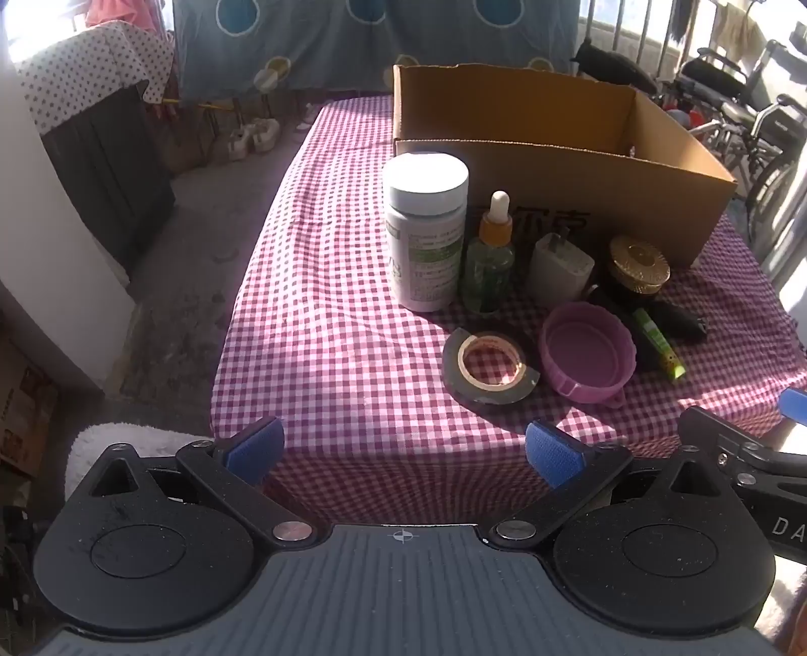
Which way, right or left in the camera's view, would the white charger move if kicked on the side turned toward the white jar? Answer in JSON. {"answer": "right"}
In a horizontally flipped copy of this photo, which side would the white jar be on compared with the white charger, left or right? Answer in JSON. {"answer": "right"}
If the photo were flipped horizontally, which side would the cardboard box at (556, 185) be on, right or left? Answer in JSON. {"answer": "left"}
